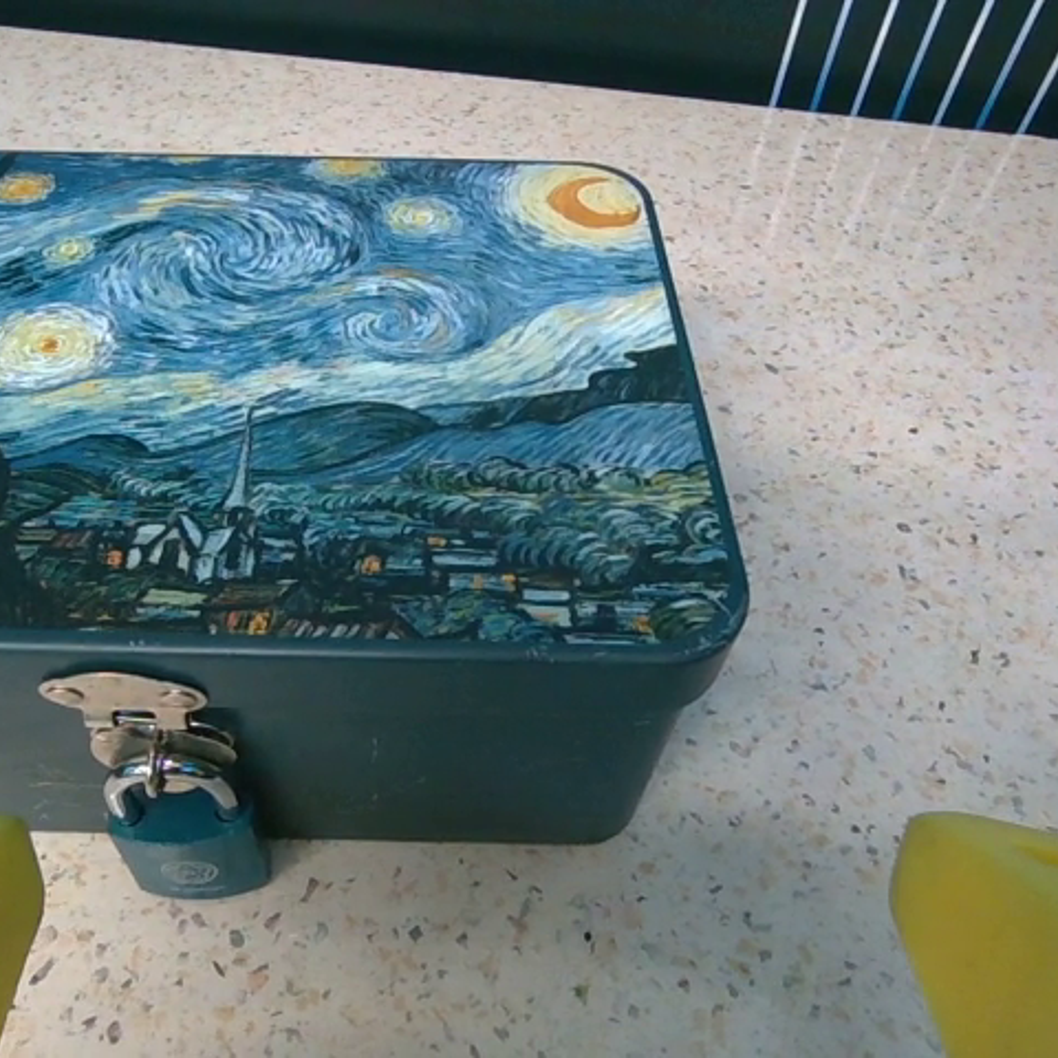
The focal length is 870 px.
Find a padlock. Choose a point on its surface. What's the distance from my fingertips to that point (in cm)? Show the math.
Where the fingertips would meet: at (463, 858), depth ≈ 9.3 cm
Padlock: at (179, 825), depth ≈ 14.4 cm
Ahead = object depth − fingertip depth = 14.4 − 9.3 = 5.1 cm
Right of the fingertips ≈ -4.7 cm
Down from the fingertips ≈ 1.3 cm
Straight-line distance = √(ahead² + right² + down²) = √(5.1² + (-4.7)² + 1.3²) = 7.1 cm
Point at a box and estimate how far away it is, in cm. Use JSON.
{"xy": [318, 441], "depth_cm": 13.6}
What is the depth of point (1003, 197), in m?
0.334
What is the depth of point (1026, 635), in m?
0.204
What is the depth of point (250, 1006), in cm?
15.1
